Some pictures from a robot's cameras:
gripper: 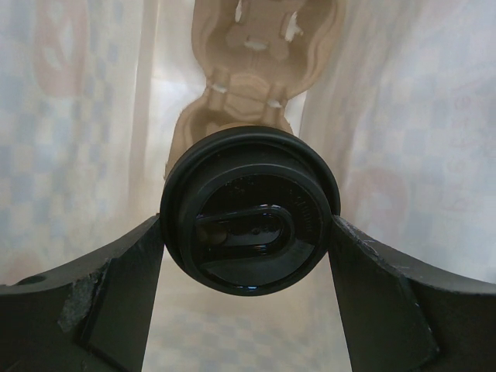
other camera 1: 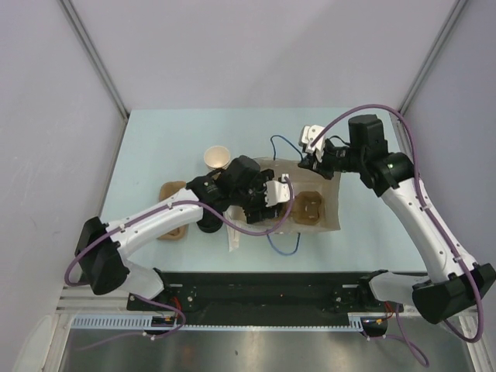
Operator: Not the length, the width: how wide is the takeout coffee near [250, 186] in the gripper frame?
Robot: ~7.7cm
